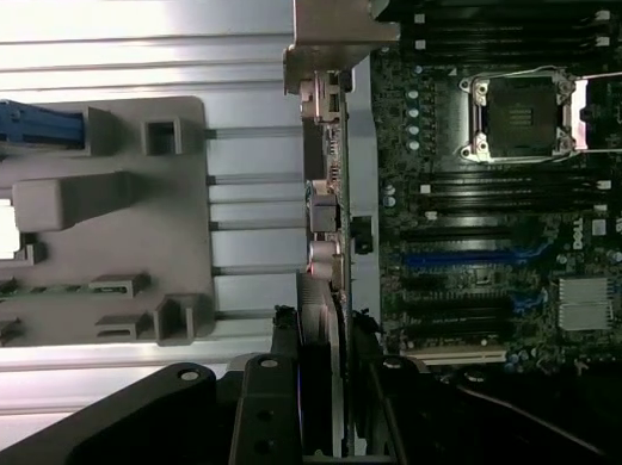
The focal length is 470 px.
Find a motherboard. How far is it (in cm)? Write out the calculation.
Position in the image: (529, 131)
Opposite edges: (527, 10), (527, 370)
Apparent size = 370 - 10 = 360 px
Real size ≈ 30.2 cm
Depth = focal length · real size / apparent size = 470 · 30.2 / 360 = 39.4 cm
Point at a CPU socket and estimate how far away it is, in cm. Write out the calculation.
Position in the image: (521, 110)
Opposite edges: (469, 115), (570, 115)
Apparent size = 570 - 469 = 101 px
Real size ≈ 8.2 cm
Depth = focal length · real size / apparent size = 470 · 8.2 / 101 = 38.2 cm
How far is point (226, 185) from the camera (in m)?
0.405
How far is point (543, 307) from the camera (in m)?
0.395
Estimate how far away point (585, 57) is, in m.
0.382
